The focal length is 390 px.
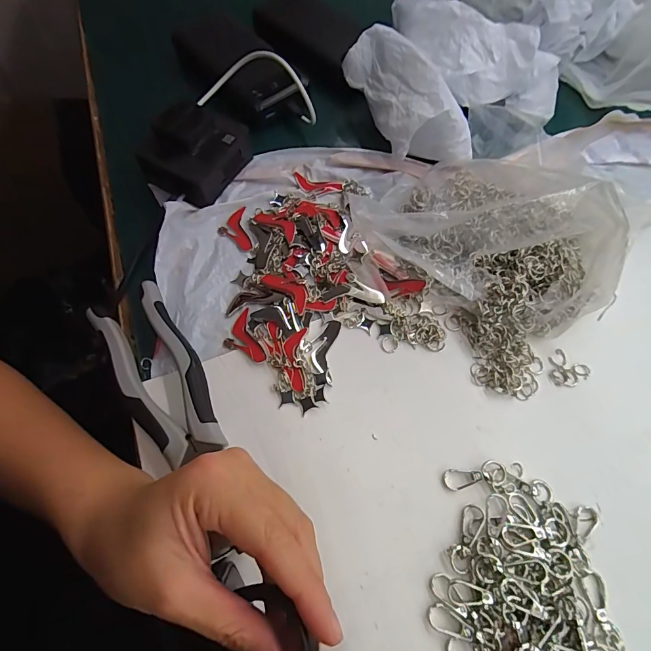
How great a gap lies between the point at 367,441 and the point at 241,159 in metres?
0.265

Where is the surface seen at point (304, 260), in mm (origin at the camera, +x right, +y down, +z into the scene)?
(-17, -53, 320)

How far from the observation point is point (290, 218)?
0.337 metres

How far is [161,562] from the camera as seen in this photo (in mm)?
164

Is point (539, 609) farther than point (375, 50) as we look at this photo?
No

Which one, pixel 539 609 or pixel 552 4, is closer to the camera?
pixel 539 609

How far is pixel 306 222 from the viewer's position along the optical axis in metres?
0.337

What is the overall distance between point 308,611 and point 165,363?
19.5 centimetres

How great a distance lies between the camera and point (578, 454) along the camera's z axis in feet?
0.884

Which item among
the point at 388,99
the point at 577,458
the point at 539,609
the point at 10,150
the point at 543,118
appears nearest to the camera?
the point at 539,609

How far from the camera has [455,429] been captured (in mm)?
275

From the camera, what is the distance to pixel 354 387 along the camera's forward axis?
285 millimetres

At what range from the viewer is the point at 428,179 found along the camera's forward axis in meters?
0.327

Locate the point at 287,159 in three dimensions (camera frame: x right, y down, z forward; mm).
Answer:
(-37, -158, 371)

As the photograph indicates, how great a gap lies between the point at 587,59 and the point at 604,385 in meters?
0.376

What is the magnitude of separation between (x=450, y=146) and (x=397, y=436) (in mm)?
249

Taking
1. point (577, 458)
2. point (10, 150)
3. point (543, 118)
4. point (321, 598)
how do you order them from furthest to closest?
point (10, 150) → point (543, 118) → point (577, 458) → point (321, 598)

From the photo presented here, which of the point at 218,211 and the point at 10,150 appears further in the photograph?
the point at 10,150

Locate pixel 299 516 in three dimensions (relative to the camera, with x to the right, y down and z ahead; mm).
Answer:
(-12, 89, 183)

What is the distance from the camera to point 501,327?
28.6 cm

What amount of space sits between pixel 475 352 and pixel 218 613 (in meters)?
0.228

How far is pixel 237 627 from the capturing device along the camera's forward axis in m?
0.160

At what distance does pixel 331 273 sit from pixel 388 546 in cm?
19.8
